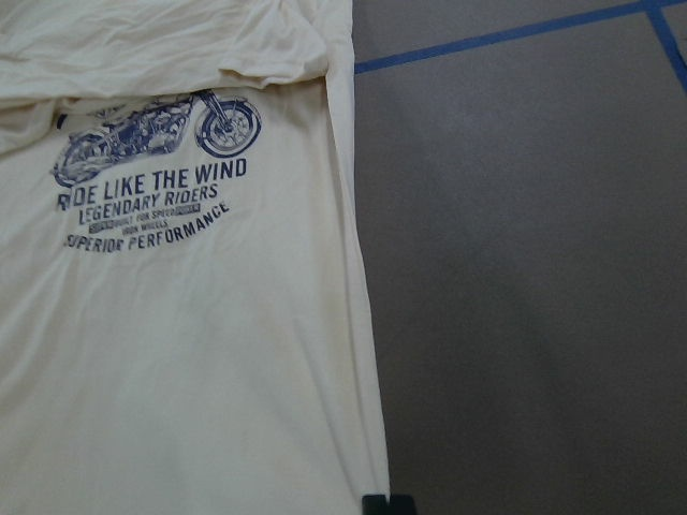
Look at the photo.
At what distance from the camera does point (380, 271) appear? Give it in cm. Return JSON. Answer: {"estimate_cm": 33.3}
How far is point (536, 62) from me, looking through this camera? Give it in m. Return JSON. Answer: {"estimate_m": 0.371}
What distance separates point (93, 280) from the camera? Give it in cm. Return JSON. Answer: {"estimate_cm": 35.9}
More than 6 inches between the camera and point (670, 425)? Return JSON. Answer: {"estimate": true}
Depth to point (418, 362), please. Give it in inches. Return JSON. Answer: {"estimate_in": 12.1}
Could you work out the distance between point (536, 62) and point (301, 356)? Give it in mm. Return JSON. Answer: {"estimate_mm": 275}
